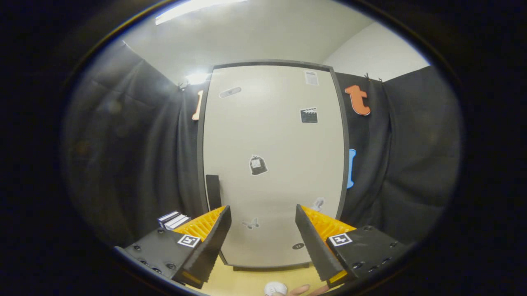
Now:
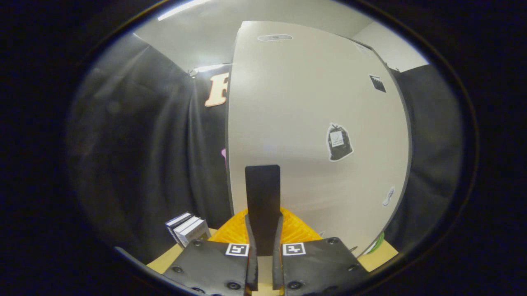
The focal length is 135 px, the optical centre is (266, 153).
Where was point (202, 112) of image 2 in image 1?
[189, 125]
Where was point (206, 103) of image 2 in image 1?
[193, 117]
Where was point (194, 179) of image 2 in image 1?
[182, 183]
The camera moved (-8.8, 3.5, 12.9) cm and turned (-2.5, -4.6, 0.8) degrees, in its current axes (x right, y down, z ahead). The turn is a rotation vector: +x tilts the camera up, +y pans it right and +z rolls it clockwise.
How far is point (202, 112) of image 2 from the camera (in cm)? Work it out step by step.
In image 1: (189, 125)
Lens distortion: too large to triangulate
Depth by eye ≈ 79.5 cm
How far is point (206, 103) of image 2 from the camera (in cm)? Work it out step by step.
In image 1: (193, 117)
Lens distortion: too large to triangulate
Depth by eye ≈ 80.1 cm
